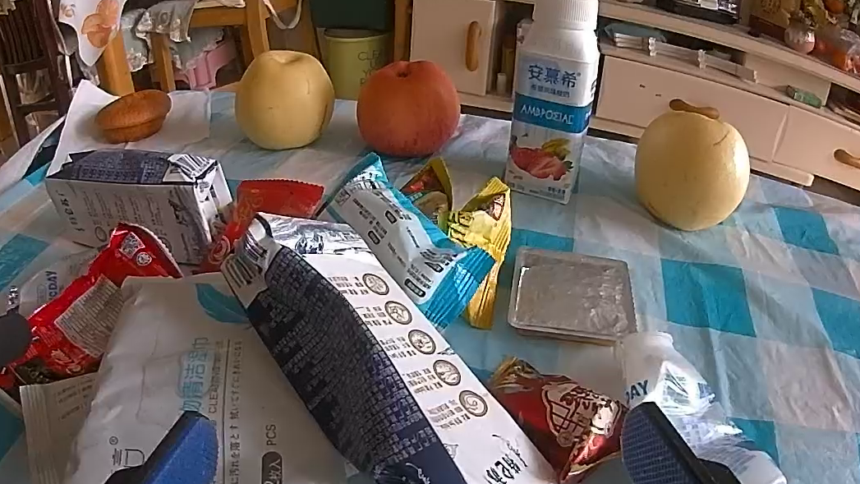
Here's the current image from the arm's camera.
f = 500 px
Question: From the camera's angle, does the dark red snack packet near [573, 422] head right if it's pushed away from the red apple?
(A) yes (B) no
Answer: A

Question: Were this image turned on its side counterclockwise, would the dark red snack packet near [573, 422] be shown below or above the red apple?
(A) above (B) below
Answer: A

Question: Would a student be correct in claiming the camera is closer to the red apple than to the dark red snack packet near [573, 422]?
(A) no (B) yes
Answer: A

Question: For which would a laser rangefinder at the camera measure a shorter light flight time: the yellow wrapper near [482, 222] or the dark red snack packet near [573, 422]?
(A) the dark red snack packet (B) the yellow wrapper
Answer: A

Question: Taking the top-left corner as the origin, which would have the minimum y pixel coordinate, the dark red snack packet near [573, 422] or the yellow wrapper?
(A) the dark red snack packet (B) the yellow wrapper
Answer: B

